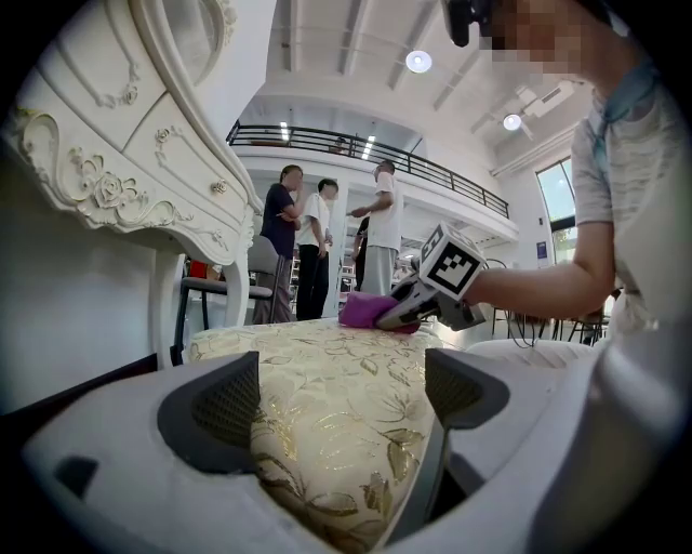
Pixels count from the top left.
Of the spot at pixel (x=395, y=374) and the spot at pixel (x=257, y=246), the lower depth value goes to the spot at pixel (x=395, y=374).
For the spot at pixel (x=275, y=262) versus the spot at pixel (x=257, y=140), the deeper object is the spot at pixel (x=257, y=140).
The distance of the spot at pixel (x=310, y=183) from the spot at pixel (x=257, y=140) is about 1690 millimeters.
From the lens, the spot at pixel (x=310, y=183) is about 2842 millimeters away.
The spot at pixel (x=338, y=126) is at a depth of 3136 millimeters.
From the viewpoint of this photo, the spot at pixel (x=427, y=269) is 191 millimeters away.
